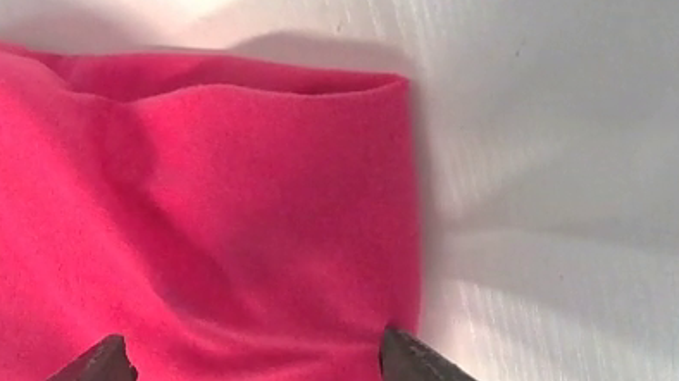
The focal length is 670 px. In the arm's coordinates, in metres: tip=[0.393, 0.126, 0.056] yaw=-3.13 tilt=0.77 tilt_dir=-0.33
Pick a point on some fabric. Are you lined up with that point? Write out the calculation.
Fabric: pixel (212, 209)
Spot straight below the gripper: (296, 314)
Offset right in the picture ≈ -0.026 m
Offset up in the picture ≈ 0.018 m
Picture right, in the arm's axes = (cos(yaw), sin(yaw)) = (cos(-3.13), sin(-3.13)) = (-1.000, -0.012)
Picture up, in the arm's axes = (-sin(yaw), cos(yaw)) = (0.012, -1.000)
Move = offset right × picture right + offset up × picture up = -0.026 × (-1.000, -0.012) + 0.018 × (0.012, -1.000) = (0.026, -0.018) m
New position = tip + move = (0.393, 0.126) + (0.026, -0.018) = (0.419, 0.108) m
Distance to move = √(0.026² + (-0.018)²) = 0.032 m
Lined up (within 0.02 m)? 0.032 ≥ 0.02, so no
